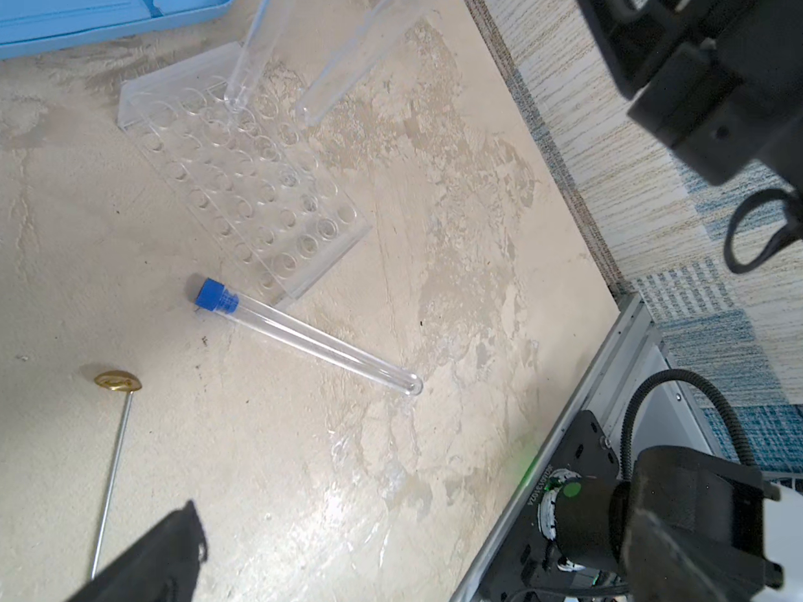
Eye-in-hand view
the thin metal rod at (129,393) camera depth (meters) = 0.217
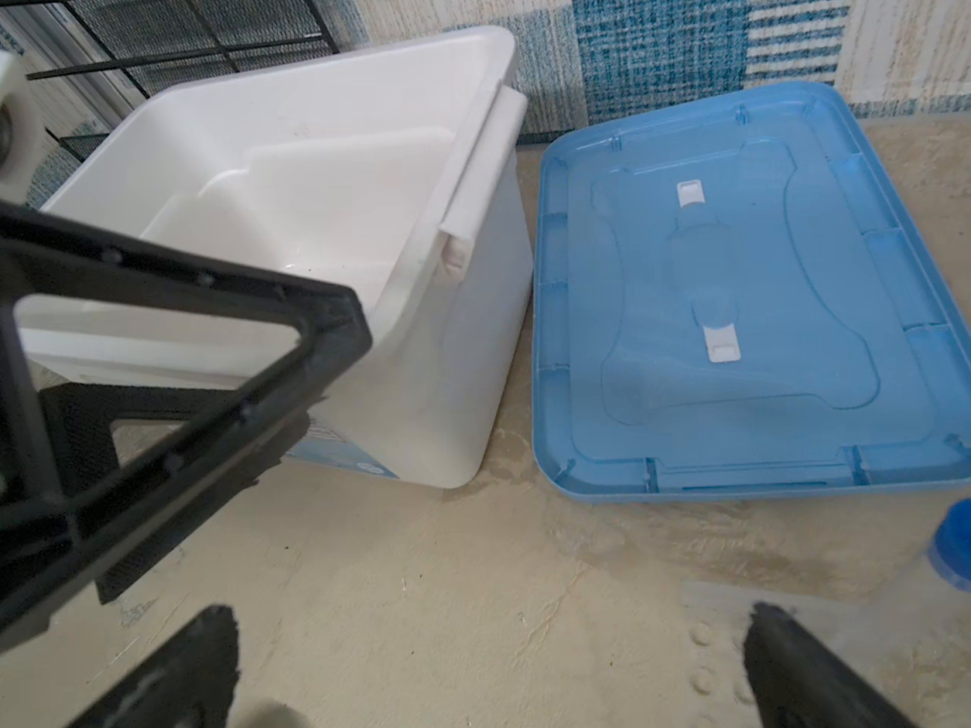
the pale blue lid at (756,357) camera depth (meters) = 0.328
